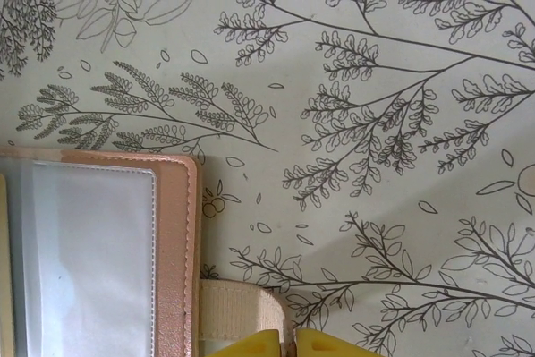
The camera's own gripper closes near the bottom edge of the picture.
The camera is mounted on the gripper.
To point the jaws dead-on at the wallet at 105,224, how much should they move horizontally and vertically in the gripper's frame? (Unit: centimetres) Use signs: + is left and up. -> +6.2, +1.9
how far forward along the gripper's axis is the tan credit card relative to the finger tips
(Unit: centimetres) -> 4.4
Need to know: does aligning with the tan credit card require a leftward move of the jaws? (Y/N) -> Y
The wallet at 105,224: how far in front of the fingers, along the direction the hand points? (Unit: centimetres) -> 3.7
